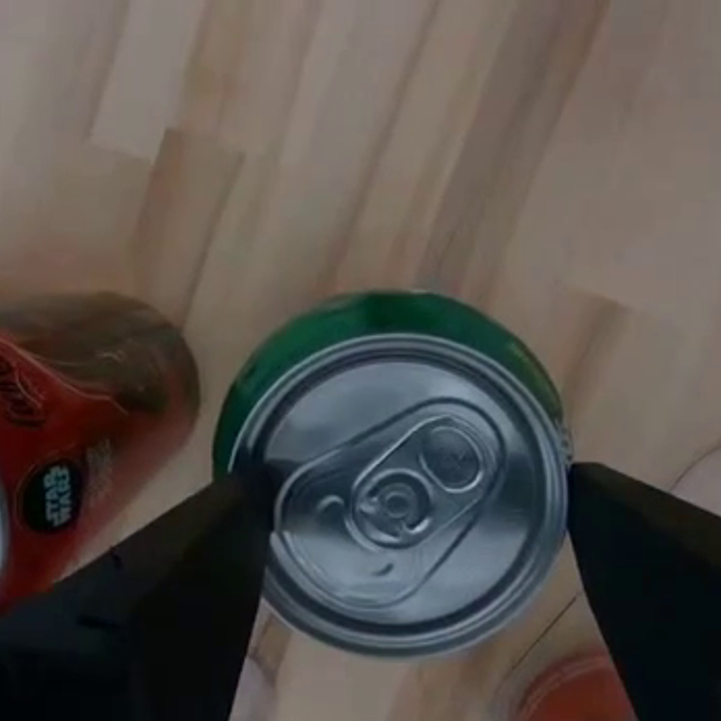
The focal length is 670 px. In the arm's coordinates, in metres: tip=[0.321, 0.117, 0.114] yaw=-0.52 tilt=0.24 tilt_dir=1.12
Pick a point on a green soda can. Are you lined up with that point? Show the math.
Green soda can: pixel (394, 498)
Where the gripper would land: (410, 496)
Error right in the image ≈ -0.002 m
Error up in the image ≈ 0.000 m
Image right, in the arm's axes = (cos(yaw), sin(yaw)) = (cos(-0.52), sin(-0.52)) = (0.868, -0.497)
Image up, in the arm's axes = (-sin(yaw), cos(yaw)) = (0.497, 0.868)
Move = error right · image right + error up · image up = -0.002 · (0.868, -0.497) + 0.000 · (0.497, 0.868) = (-0.002, 0.001) m
New position = tip + move = (0.321, 0.117) + (-0.002, 0.001) = (0.319, 0.118) m
Distance to move = √((-0.002)² + 0.001²) = 0.002 m
Lined up (within 0.02 m)? 0.002 < 0.02, so yes
